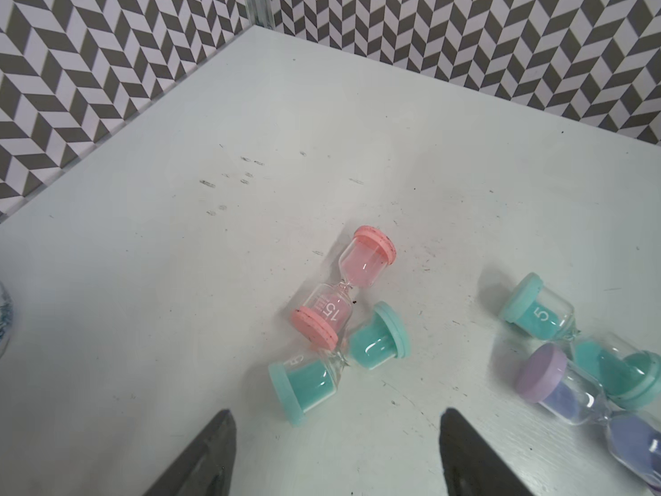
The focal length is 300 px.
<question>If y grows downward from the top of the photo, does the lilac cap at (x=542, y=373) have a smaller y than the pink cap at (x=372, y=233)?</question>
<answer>no</answer>
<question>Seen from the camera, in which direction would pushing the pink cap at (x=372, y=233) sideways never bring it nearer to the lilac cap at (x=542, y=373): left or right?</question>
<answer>left</answer>
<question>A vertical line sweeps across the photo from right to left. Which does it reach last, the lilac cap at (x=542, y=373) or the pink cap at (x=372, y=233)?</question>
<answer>the pink cap</answer>
